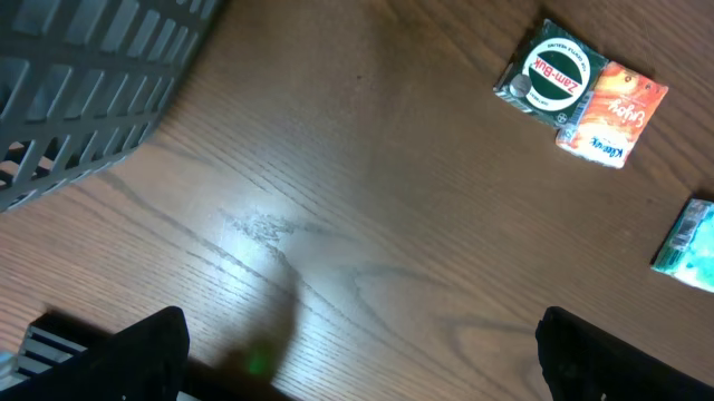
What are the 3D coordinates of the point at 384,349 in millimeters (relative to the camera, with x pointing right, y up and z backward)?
(25, -150, -366)

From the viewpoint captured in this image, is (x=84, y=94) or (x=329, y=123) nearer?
(x=84, y=94)

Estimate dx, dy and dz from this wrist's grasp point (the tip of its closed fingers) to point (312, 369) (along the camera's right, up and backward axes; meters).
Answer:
(-0.047, -0.138, -0.274)

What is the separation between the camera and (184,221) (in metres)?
0.330

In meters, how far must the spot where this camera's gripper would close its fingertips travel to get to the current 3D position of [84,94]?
0.176

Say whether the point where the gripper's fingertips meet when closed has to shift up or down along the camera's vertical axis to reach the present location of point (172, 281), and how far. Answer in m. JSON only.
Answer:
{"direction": "down", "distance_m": 0.042}

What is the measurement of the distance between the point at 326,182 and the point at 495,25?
195 mm

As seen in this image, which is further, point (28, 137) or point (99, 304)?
point (99, 304)

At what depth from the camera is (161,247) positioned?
33.5cm

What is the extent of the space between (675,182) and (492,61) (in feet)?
0.692

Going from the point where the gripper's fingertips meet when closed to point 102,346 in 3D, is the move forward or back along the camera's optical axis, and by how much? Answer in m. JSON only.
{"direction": "back", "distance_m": 0.022}

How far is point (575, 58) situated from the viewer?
285 millimetres

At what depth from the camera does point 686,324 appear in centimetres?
37.1

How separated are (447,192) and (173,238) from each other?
0.256 metres

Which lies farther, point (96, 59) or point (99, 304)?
point (99, 304)

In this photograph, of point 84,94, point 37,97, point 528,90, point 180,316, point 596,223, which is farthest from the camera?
point 596,223

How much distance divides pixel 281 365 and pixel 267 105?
25.7 centimetres

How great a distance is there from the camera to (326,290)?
35.0 centimetres

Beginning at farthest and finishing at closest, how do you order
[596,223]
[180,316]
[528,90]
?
[596,223]
[528,90]
[180,316]

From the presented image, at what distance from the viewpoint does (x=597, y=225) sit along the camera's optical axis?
13.51 inches

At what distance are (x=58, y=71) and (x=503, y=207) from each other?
1.066 ft

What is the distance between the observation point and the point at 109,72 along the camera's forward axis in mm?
183

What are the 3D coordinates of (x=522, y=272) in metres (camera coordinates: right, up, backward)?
(0.159, -0.069, -0.352)

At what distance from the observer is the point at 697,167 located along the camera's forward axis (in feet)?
1.095

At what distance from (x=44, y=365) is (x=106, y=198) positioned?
0.568ft

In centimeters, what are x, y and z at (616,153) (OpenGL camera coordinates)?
(21.2, 4.0, -29.7)

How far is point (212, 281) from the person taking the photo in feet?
1.128
